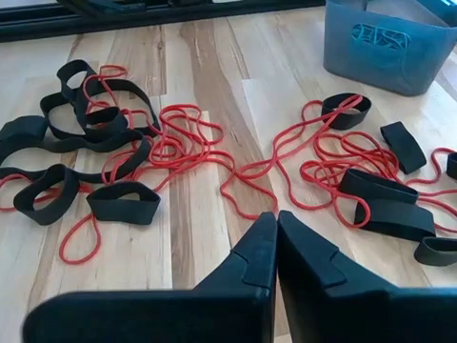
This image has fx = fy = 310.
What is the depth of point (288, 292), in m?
0.085
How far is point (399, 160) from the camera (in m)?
0.270
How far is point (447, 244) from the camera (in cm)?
21.1
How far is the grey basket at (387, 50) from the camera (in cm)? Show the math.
Actual size ~ 12.5 cm
Opposite edges: (325, 48), (452, 48)
Apparent size = 452 - 325 = 127 px
Depth = focal length * actual size / apparent size = 310 * 12.5 / 127 = 30.5 cm
